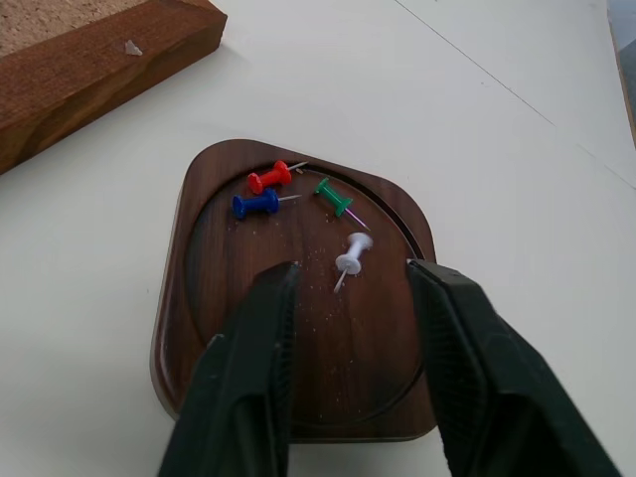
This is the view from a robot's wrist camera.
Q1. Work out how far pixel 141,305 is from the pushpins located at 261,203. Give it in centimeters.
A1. 4.7 cm

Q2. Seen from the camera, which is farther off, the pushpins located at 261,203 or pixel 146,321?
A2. the pushpins located at 261,203

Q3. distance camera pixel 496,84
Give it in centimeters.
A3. 26.0 cm

